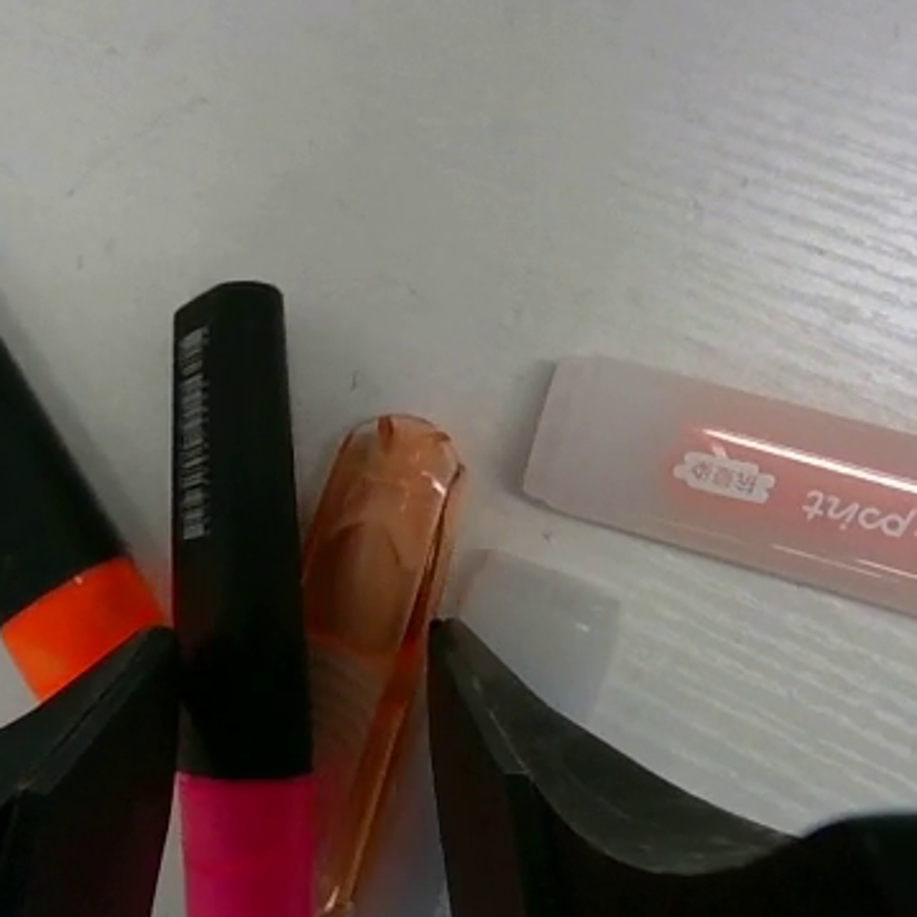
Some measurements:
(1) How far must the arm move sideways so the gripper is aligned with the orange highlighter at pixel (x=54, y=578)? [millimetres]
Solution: It's 42 mm to the left.
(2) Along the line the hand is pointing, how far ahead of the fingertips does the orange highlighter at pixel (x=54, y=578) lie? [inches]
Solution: It's 0.7 in.
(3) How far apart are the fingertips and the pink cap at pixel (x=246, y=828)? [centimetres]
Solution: The pink cap at pixel (x=246, y=828) is 2.7 cm away.
